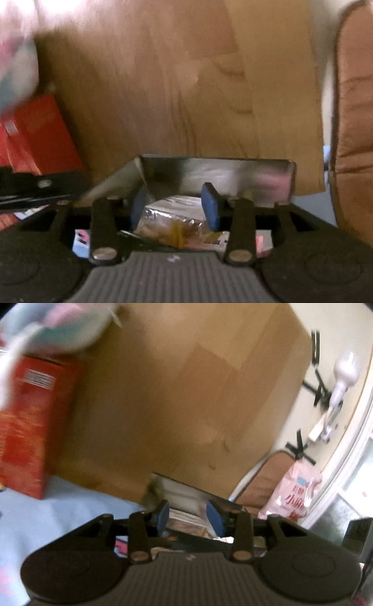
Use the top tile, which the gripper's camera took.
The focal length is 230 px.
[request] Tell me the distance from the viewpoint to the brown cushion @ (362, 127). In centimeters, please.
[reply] 22.4
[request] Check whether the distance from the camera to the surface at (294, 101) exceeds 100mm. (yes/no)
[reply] Yes.
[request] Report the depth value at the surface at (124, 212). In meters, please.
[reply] 0.086
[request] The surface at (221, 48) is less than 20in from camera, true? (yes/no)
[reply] Yes.
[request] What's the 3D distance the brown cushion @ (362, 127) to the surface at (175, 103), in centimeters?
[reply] 25.4
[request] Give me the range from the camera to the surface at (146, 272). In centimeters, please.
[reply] 5.2
